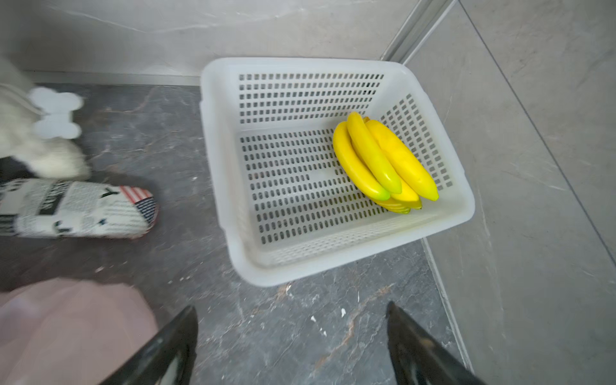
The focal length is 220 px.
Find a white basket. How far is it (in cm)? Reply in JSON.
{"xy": [226, 200], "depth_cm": 21.9}
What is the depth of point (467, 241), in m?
0.381
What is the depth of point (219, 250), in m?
0.296
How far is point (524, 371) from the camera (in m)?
0.326
